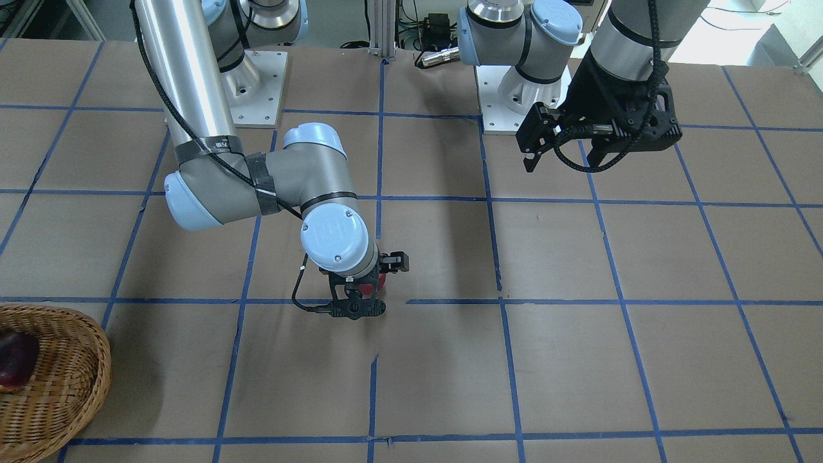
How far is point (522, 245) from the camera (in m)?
0.933
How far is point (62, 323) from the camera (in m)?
0.748
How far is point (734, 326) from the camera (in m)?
0.864
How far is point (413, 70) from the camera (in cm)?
116.4
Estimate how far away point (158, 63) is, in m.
0.530
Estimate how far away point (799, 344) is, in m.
0.848
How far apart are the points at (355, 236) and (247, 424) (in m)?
0.429
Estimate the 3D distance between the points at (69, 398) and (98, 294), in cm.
18.9
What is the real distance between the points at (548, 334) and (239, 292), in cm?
58.8
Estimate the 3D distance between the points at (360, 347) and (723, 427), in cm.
64.2
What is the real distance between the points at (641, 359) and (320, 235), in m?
0.648
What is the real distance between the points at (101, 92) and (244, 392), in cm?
83.9
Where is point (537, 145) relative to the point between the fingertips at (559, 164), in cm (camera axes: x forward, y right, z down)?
-5.6, -4.5, -1.4
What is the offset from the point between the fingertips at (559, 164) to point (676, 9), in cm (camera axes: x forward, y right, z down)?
-23.0, 2.1, -9.2
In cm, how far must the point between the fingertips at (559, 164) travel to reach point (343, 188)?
28.9
